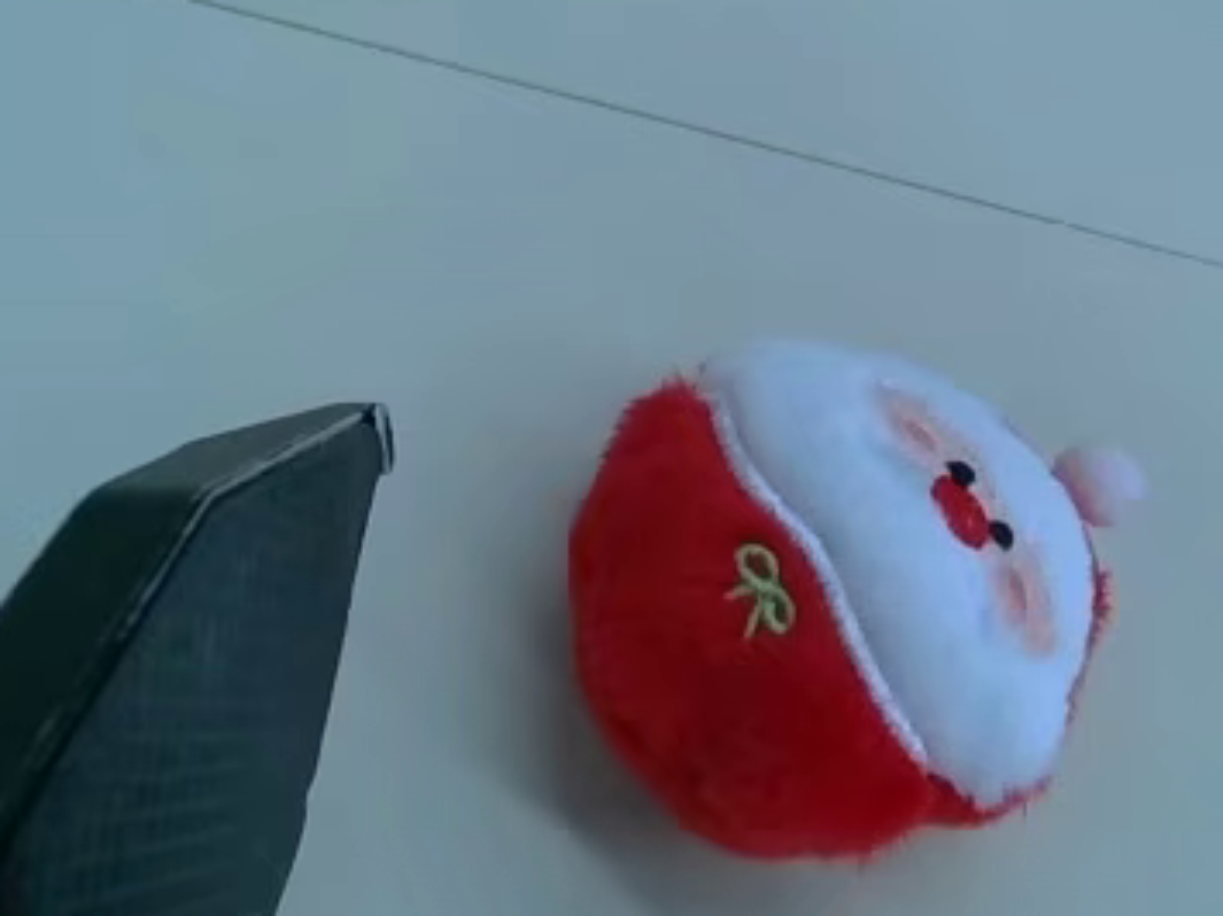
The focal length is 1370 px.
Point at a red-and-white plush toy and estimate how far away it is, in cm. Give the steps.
Location: (845, 594)
Edges: (575, 521), (1076, 696)
Size in pixels = √((1076 - 575)² + (696 - 521)²) = 531 px
Real size ≈ 6.5 cm
Depth = focal length · real size / size in pixels = 1370 · 6.5 / 531 = 16.8 cm
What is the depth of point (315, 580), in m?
0.088
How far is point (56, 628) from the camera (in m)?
0.063
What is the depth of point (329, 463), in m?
0.091
